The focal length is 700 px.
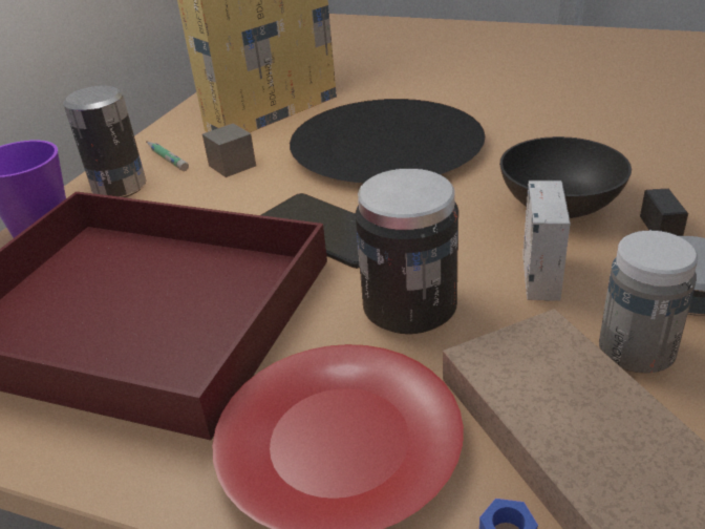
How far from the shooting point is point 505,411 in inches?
19.74

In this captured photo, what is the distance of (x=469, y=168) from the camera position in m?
0.875

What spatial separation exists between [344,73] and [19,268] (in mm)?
639

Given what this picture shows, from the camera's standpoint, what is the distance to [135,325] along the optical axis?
0.663 meters

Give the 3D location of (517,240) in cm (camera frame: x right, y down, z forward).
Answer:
(17.4, -2.5, 73.7)

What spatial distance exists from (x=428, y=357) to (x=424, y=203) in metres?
0.134

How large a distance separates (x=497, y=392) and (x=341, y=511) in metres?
0.143

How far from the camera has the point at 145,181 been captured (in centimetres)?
89.3

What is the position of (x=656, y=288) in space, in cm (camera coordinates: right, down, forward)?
(22.6, 1.8, 51.5)

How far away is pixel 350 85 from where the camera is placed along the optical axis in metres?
1.132

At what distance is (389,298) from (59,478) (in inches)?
11.35

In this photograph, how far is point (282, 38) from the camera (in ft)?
3.226

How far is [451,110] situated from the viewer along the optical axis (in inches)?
39.02

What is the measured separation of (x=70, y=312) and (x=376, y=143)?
0.447 meters

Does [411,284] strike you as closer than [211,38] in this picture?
Yes

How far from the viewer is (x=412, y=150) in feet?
3.011

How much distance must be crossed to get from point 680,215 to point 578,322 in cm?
17.8

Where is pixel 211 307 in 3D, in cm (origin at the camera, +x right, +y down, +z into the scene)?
(-13.4, 4.0, 67.7)

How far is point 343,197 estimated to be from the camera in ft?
2.746
